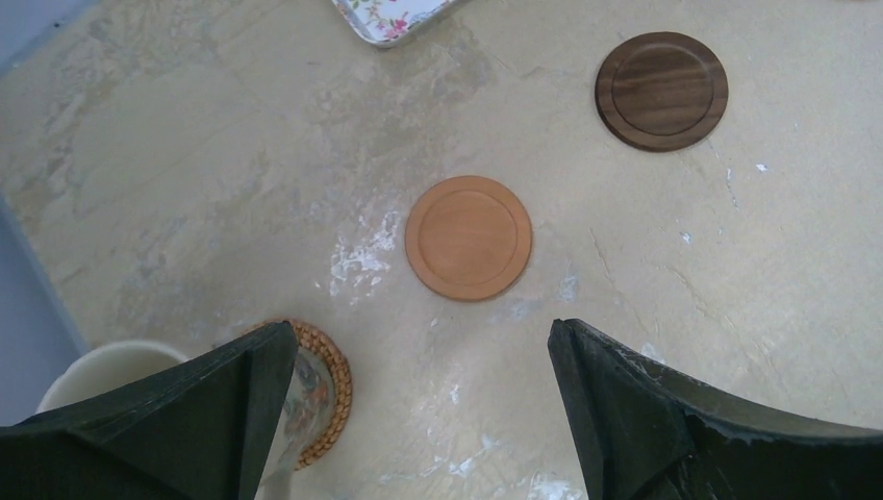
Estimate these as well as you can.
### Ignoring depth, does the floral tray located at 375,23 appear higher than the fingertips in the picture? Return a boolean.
true

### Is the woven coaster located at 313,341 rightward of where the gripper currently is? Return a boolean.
false

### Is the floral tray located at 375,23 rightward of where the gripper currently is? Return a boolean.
false

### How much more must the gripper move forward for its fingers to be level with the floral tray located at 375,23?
about 0.293 meters

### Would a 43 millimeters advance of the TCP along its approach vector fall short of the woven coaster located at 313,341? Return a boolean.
true

